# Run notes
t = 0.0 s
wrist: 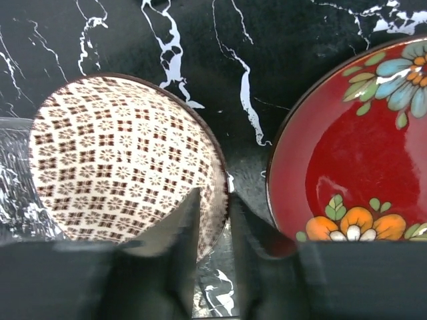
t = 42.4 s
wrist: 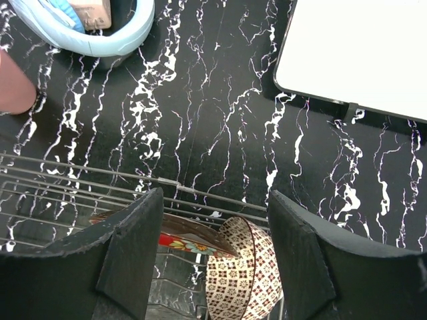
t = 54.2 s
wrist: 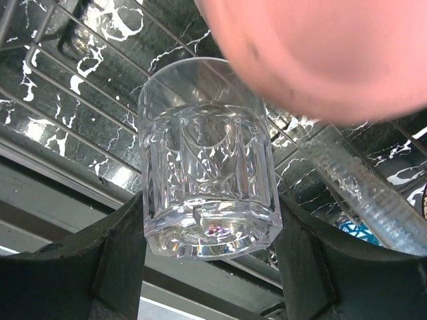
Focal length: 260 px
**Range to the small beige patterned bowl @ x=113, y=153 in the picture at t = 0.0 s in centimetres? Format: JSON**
{"estimate_cm": 17.2}

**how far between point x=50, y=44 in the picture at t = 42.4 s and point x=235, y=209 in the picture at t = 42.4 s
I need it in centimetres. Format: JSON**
{"estimate_cm": 38.5}

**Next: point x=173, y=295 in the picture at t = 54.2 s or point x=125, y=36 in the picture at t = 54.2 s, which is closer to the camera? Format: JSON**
{"estimate": "point x=125, y=36 in the picture at t = 54.2 s"}

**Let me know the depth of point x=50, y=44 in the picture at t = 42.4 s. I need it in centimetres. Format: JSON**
{"estimate_cm": 40.6}

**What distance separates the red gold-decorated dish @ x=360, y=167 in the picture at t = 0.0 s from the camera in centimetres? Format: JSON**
{"estimate_cm": 15.9}

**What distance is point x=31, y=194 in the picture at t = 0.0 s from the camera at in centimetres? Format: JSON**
{"estimate_cm": 24.0}

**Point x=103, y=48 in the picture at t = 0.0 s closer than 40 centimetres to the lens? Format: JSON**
{"estimate": true}

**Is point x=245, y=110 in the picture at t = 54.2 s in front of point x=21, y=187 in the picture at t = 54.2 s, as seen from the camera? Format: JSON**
{"estimate": true}

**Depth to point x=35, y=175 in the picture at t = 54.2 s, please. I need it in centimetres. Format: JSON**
{"estimate_cm": 25.4}

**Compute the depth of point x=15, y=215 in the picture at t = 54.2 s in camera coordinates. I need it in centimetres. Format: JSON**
{"estimate_cm": 27.6}

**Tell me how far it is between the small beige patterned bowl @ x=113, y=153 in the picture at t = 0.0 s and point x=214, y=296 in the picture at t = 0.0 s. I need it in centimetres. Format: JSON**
{"estimate_cm": 15.7}

